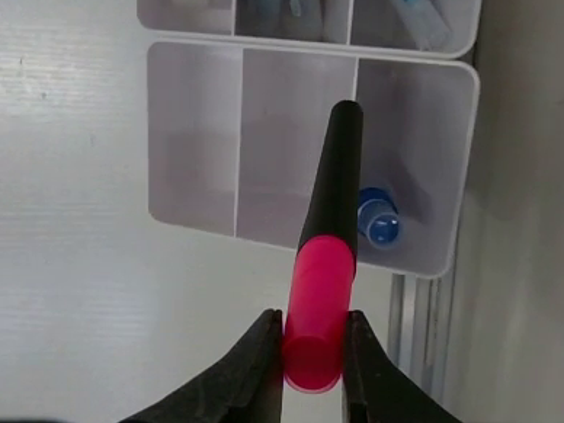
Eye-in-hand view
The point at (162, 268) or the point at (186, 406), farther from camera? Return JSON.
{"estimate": "point at (162, 268)"}

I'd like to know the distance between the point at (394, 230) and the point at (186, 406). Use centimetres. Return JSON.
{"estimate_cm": 18.0}

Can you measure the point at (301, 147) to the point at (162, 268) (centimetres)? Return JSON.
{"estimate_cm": 12.5}

